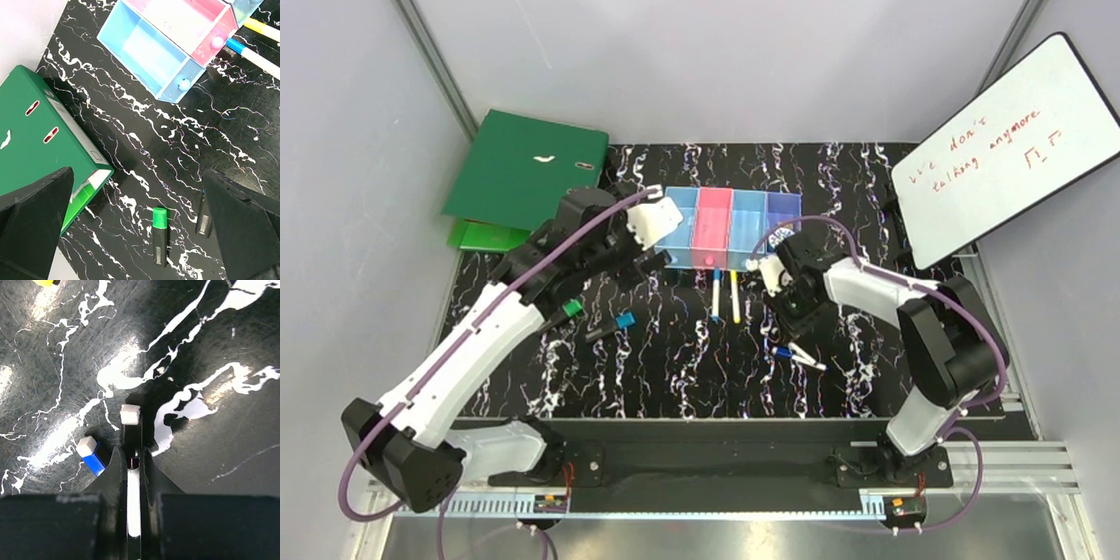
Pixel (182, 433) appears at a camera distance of 5.6 inches.
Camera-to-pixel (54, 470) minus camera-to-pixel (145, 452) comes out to 1.8 inches.
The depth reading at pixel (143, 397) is 5.2 inches.
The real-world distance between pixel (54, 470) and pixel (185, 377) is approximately 5.0 inches.
